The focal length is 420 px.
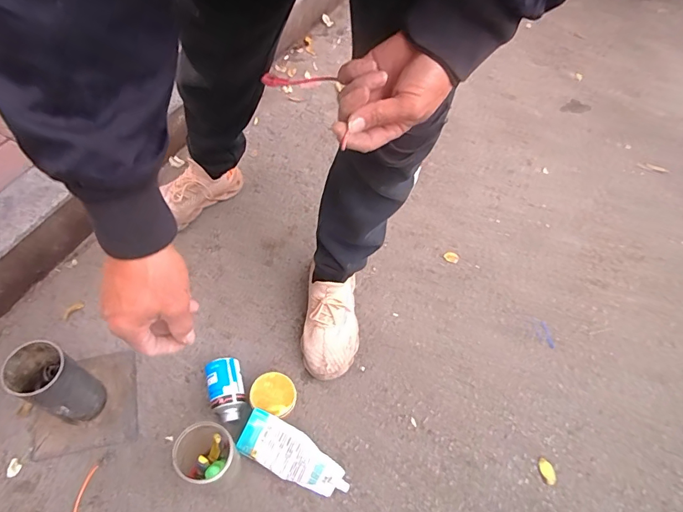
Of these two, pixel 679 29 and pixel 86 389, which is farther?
pixel 679 29

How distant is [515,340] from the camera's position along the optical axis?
956mm

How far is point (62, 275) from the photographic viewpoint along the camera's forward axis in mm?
896

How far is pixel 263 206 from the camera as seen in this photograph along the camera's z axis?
1081 millimetres

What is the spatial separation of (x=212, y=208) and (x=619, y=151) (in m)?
1.183

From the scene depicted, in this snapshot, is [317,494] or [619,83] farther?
[619,83]

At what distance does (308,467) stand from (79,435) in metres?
0.418

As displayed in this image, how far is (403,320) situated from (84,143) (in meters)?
0.775

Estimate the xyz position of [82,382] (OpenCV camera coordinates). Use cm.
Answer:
(-43.9, 21.5, 67.6)

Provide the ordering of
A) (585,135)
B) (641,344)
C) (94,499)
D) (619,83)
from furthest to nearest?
(619,83), (585,135), (641,344), (94,499)

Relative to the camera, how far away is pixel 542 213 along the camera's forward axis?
115.9 centimetres

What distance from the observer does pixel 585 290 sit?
3.450ft

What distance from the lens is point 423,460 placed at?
30.92 inches

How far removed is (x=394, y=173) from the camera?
59.0 cm

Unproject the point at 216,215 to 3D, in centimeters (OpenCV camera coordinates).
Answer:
(-31.1, -9.9, 103.9)

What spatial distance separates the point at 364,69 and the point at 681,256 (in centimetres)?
109.2

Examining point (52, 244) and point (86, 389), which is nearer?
point (86, 389)

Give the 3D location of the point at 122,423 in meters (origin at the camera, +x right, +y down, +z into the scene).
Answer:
(-0.404, 0.310, 0.738)

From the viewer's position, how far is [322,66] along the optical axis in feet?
4.624

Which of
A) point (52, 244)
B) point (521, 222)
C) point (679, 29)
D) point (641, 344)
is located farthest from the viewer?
point (679, 29)

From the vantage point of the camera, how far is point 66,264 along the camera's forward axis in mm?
906

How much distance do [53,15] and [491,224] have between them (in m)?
1.050

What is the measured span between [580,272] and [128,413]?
1068 mm
